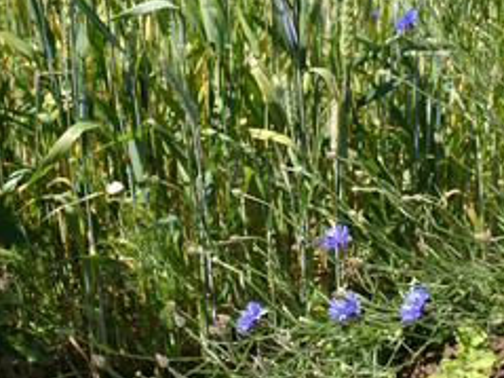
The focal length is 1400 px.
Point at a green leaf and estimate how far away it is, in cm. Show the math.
Position in the image: (64, 146)
Edges: (22, 186), (93, 119)
Size in pixels = √((93 − 22)² + (186 − 119)²) = 98 px
True size ≈ 8.7 cm
Distance = focal length × true size ÷ size in pixels = 1400 × 8.7 ÷ 98 = 124.3 cm
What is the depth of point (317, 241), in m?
1.322
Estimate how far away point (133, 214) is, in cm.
130.8
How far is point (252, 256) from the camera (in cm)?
140.8
